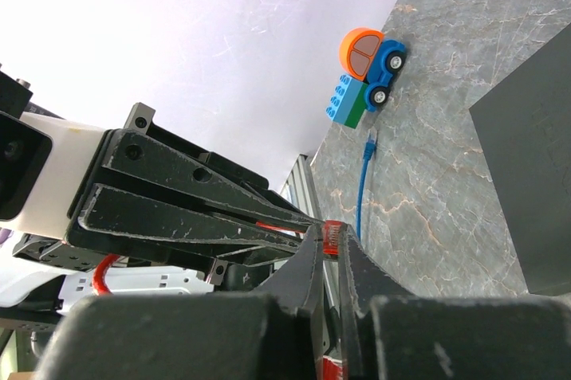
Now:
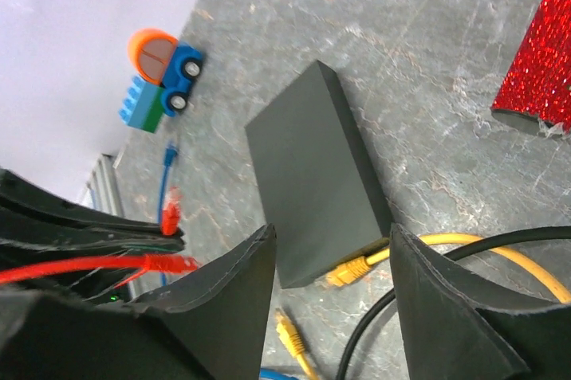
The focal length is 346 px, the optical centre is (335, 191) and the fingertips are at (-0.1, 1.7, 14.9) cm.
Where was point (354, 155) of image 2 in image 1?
out of view
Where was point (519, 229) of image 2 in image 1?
out of view
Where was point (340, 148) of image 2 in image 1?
out of view
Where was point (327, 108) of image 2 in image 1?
out of view
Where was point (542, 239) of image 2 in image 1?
out of view
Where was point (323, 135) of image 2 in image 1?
out of view
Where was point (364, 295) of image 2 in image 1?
out of view
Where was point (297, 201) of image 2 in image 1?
[554, 186]
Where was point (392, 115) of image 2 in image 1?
out of view
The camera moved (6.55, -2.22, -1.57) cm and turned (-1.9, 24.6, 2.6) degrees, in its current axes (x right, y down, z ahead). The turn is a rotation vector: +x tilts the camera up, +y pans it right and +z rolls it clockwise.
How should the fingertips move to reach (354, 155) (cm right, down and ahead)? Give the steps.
In image 1: out of view, so can't triangulate
Estimated depth: about 24.3 cm
Right of the camera = (x - centre x) * depth / focal length = (354 - 335) * 24.3 / 346 = 1.3 cm
Down from the camera = (y - centre y) * depth / focal length = (155 - 191) * 24.3 / 346 = -2.5 cm
Offset = (right, down, depth) - fingertips = (1.3, -2.5, 24.3) - (-0.1, 1.7, 14.9) = (1.4, -4.2, 9.4) cm
Between the fingers? no
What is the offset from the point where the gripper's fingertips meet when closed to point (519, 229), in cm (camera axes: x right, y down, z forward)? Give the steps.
In image 1: out of view, so can't triangulate
Estimated depth: about 19.1 cm
Right of the camera = (x - centre x) * depth / focal length = (519 - 335) * 19.1 / 346 = 10.2 cm
Down from the camera = (y - centre y) * depth / focal length = (229 - 191) * 19.1 / 346 = 2.1 cm
Offset = (right, down, depth) - fingertips = (10.2, 2.1, 19.1) - (-0.1, 1.7, 14.9) = (10.3, 0.4, 4.2) cm
Between the fingers? no
